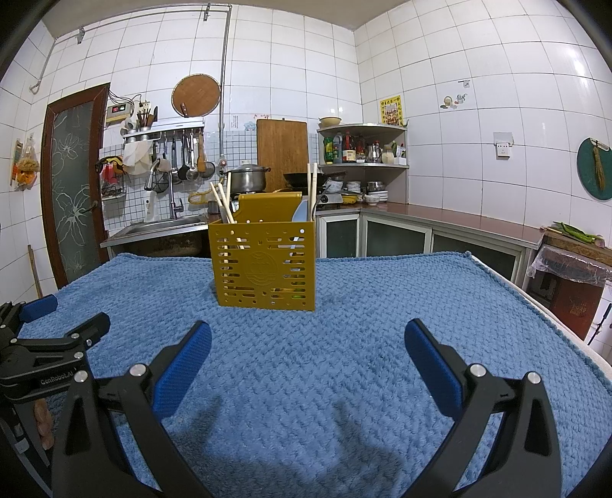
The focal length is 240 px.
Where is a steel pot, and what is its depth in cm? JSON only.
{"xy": [249, 177], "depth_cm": 129.1}
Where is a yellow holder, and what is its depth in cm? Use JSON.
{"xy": [262, 256], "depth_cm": 31.9}
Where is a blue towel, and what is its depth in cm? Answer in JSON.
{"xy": [298, 403], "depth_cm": 17.9}
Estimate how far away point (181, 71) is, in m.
1.178
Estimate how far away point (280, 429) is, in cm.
15.1
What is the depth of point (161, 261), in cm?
53.8
